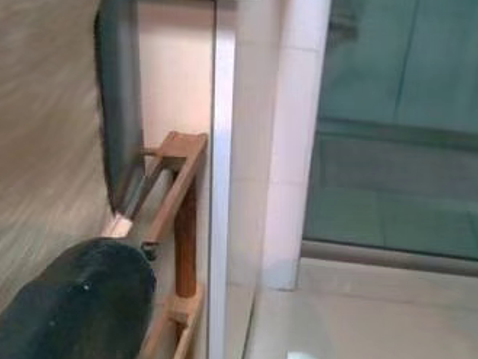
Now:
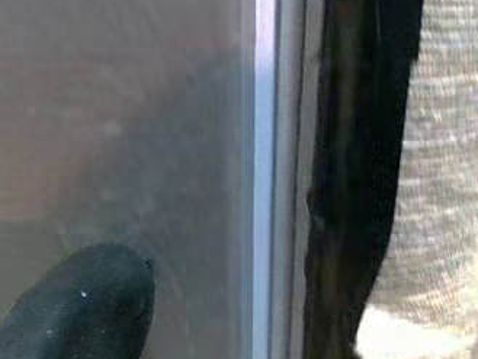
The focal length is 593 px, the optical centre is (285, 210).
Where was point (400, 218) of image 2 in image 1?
out of view
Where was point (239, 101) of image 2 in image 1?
out of view
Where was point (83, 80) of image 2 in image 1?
out of view
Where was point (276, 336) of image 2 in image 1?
out of view
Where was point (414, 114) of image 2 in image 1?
out of view
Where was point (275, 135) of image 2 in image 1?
out of view
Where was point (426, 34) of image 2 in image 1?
out of view
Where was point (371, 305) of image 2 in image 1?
out of view
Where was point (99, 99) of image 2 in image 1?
out of view
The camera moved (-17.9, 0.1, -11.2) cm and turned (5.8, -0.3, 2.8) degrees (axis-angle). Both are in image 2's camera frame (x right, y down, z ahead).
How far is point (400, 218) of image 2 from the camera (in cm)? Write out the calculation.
In image 1: out of view, so can't triangulate
Depth by eye: about 8.8 cm
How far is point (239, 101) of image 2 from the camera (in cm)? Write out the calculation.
In image 1: out of view, so can't triangulate
Depth by eye: about 9.0 cm
